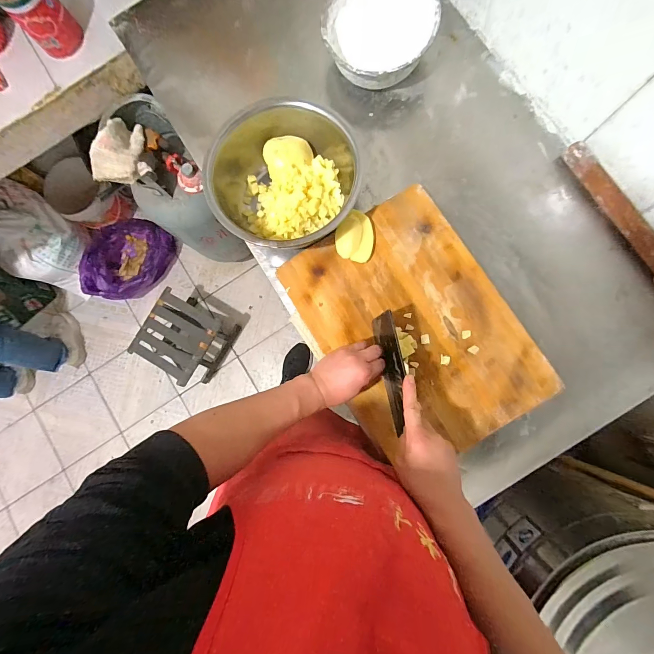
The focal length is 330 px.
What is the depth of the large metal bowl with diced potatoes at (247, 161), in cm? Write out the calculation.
Edge pixels: (203, 173), (359, 173)
True size ≈ 27.5 cm
Size in pixels = 359 − 203 = 156 px
Depth = focal length × true size / size in pixels = 330 × 27.5 / 156 = 58.2 cm
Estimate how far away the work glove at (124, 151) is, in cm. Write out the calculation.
Edge pixels: (120, 118), (120, 184)
True size ≈ 15.5 cm
Size in pixels = 184 − 118 = 66 px
Depth = focal length × true size / size in pixels = 330 × 15.5 / 66 = 77.5 cm
